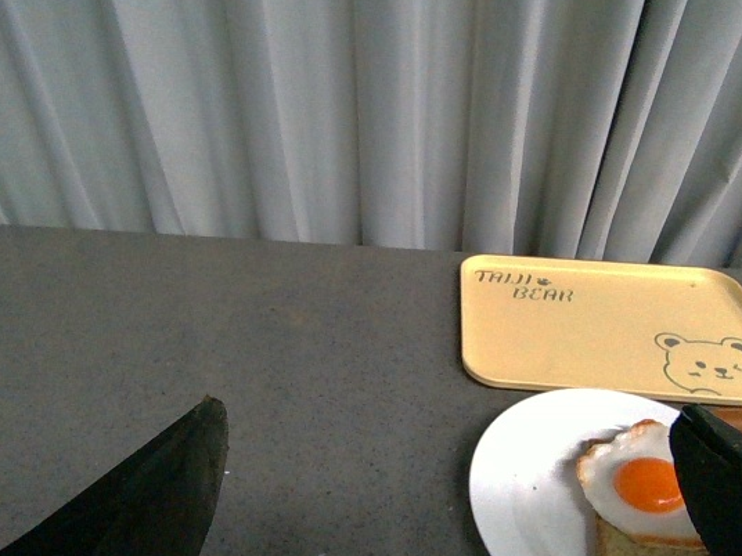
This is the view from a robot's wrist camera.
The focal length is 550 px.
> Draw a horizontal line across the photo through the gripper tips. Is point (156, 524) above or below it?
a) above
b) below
b) below
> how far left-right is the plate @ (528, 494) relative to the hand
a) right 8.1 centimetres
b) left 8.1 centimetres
a) right 8.1 centimetres
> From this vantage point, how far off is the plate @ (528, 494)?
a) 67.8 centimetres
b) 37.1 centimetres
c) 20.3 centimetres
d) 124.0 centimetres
b) 37.1 centimetres
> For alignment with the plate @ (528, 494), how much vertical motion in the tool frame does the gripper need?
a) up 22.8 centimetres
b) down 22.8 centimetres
b) down 22.8 centimetres
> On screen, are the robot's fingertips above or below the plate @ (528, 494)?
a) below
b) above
b) above
